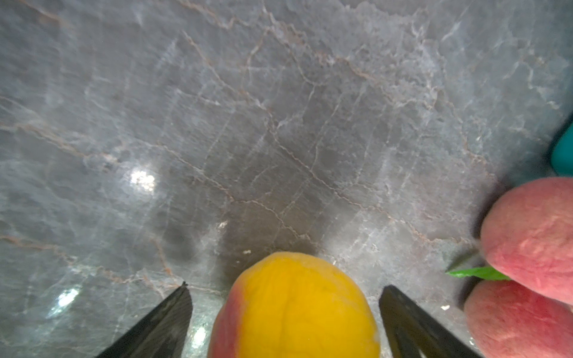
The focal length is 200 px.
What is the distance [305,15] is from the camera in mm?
84

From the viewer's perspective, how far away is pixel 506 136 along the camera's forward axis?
0.452ft

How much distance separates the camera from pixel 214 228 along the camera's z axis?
0.344 feet

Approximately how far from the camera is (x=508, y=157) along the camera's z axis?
0.146 metres

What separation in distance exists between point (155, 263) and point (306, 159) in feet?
0.303

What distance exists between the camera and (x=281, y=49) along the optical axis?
0.086 metres

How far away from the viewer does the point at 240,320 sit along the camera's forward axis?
0.075 meters

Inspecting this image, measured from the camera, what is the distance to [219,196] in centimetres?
10.0

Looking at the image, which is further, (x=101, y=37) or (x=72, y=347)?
(x=72, y=347)

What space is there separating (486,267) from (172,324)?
0.222 metres

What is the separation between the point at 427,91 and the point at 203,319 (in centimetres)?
18.0

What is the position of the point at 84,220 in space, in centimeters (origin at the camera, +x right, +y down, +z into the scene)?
(-8.8, 1.6, 8.8)

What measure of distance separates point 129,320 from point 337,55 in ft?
0.550

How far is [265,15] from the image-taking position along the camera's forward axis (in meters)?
0.081

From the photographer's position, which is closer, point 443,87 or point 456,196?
point 443,87

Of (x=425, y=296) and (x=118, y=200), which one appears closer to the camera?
(x=118, y=200)

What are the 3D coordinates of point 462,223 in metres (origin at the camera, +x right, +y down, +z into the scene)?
(0.140, 0.031, 0.157)
